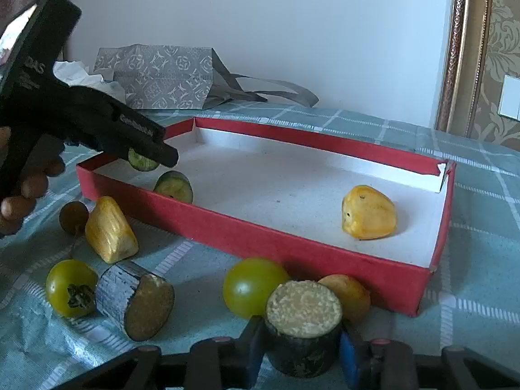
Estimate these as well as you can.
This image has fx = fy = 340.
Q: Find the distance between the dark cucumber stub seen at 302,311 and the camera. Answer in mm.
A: 132 mm
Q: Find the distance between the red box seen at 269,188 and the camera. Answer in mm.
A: 312 mm
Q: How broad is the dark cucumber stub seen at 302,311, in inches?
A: 1.1 in
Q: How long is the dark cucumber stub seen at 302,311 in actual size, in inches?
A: 1.6 in
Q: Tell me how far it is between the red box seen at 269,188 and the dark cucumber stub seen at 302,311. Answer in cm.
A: 19.9 cm
